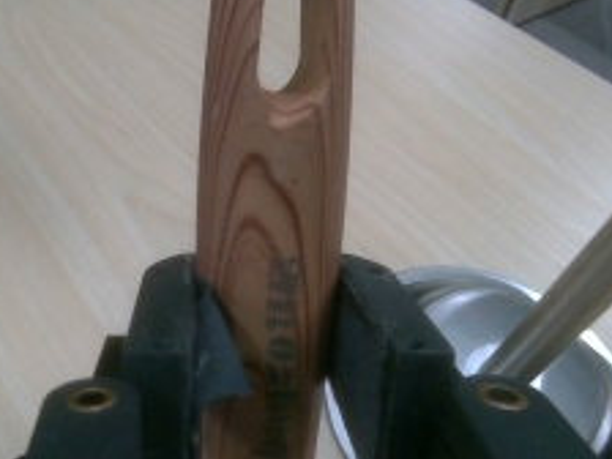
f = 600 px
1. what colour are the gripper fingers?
The gripper fingers are black.
2. How far does the single wooden handle at <274, 249> lie from the point of view of this shot?
3.5 inches
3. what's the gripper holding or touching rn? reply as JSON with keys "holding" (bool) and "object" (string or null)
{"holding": true, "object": "flat wooden handle"}
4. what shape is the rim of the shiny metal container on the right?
Its rim is round.
